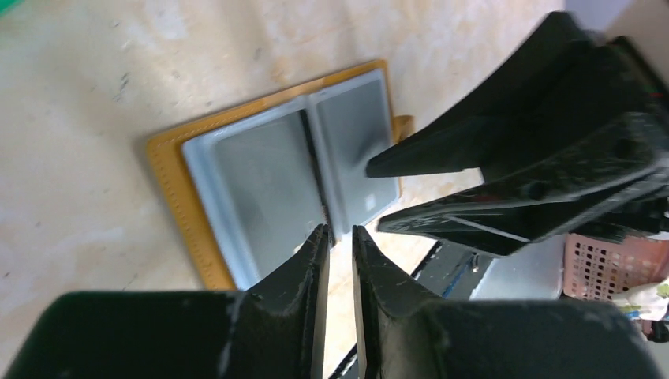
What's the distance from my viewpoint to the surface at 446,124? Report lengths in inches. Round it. approximately 7 inches
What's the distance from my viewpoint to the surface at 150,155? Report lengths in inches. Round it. approximately 5 inches
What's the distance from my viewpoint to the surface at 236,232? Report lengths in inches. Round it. approximately 6 inches
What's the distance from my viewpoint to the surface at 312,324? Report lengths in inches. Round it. approximately 3 inches
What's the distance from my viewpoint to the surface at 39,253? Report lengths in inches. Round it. approximately 5 inches
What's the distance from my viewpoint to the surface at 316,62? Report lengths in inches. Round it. approximately 7 inches
